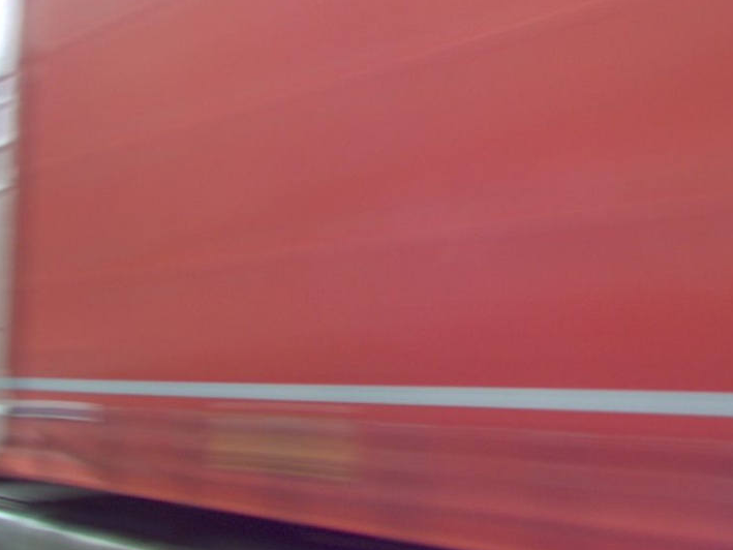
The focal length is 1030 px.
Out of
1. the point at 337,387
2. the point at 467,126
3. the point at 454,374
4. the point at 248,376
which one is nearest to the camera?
the point at 454,374

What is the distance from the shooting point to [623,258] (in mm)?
2450

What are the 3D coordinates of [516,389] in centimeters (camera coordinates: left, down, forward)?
(-38, 28, 254)

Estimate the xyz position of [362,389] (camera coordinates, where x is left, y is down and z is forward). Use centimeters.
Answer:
(1, 33, 303)

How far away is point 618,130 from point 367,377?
1.00 metres

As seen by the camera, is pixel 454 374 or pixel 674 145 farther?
pixel 454 374

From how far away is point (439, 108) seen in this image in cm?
298

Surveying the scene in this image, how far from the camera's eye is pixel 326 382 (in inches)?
123

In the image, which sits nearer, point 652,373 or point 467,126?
point 652,373

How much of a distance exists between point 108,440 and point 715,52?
352cm

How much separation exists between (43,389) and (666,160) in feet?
11.1

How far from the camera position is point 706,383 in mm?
2126

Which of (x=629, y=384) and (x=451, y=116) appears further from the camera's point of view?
(x=451, y=116)

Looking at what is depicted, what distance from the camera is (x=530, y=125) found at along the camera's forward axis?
2710 mm

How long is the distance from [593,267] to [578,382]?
1.01 ft

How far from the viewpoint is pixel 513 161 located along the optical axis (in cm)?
278

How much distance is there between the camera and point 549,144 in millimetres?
2661

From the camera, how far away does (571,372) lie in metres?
2.51

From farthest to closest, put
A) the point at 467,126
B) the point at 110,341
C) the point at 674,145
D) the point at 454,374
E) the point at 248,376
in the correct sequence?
the point at 110,341 → the point at 248,376 → the point at 467,126 → the point at 454,374 → the point at 674,145

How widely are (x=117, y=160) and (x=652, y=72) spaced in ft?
10.6

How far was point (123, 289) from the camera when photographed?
517 cm

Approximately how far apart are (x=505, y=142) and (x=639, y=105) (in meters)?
0.44

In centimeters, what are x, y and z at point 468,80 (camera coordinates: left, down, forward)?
(-29, -53, 291)
